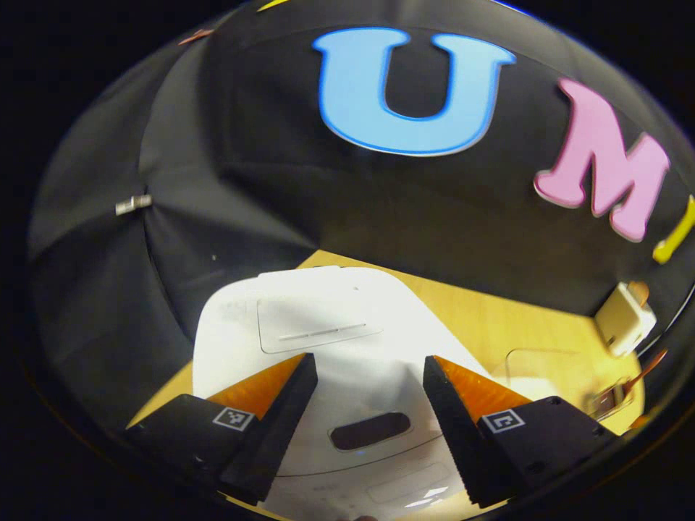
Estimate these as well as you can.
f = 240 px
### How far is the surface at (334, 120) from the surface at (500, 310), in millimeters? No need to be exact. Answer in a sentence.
Measured in 3D, the distance from the surface at (334, 120) to the surface at (500, 310) is 609 millimeters.

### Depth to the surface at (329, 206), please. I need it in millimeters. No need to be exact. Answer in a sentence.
The depth at the surface at (329, 206) is 496 millimeters.

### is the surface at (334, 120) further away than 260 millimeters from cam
yes

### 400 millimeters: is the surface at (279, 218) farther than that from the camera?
yes

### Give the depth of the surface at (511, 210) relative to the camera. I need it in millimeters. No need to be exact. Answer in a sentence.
Measured from the camera, the surface at (511, 210) is 337 millimeters away.

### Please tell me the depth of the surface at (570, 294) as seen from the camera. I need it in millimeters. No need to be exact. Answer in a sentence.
In camera coordinates, the surface at (570, 294) has a depth of 386 millimeters.

